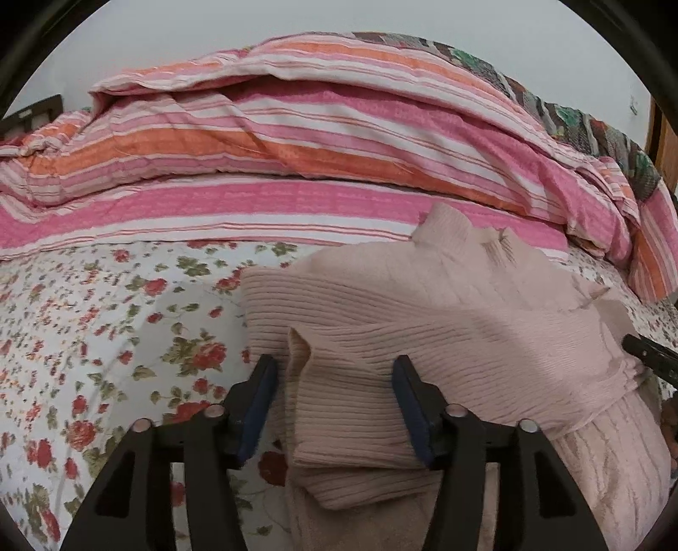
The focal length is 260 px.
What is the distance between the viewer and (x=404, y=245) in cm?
22.3

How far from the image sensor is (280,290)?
0.13 meters

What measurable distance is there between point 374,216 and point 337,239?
52 millimetres

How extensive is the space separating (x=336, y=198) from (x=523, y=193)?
0.851 ft

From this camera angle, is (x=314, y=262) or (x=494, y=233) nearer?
(x=314, y=262)

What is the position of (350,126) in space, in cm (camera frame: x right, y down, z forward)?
(1.6, -17.4, 22.9)

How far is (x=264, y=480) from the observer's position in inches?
3.33

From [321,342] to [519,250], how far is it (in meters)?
0.26

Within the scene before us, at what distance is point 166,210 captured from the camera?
22.7 cm

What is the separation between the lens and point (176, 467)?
79 mm

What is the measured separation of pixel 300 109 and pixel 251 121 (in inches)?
2.07

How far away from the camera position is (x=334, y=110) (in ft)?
0.72

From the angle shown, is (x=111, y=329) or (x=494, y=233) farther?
(x=494, y=233)

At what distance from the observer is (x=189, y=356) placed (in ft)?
0.41

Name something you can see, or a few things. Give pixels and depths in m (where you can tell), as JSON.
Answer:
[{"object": "pale pink ribbed knit sweater", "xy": [423, 331], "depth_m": 0.125}, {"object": "floral bedsheet", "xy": [106, 339]}, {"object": "folded sleeve cuff", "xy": [339, 407], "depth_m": 0.095}]

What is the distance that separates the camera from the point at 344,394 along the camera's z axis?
99 mm

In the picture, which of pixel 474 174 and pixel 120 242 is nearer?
pixel 120 242

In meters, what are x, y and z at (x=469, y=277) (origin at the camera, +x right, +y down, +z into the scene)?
(0.117, -0.015, 0.204)
